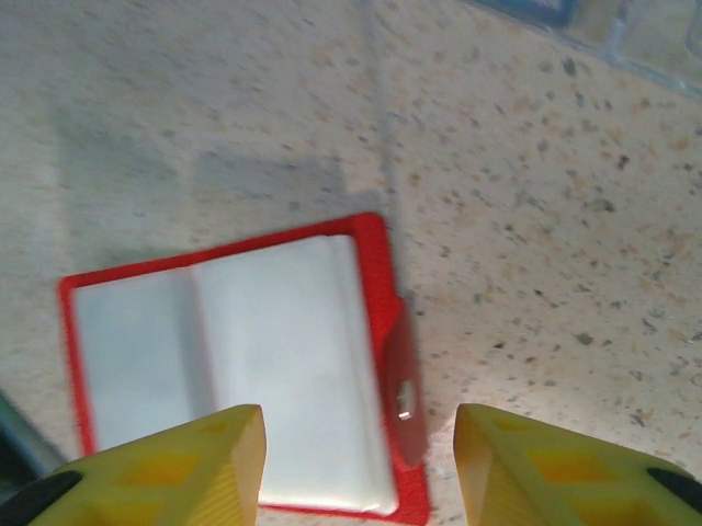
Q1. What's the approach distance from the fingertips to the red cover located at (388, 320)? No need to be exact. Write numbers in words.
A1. Five centimetres

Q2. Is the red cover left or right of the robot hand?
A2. Right

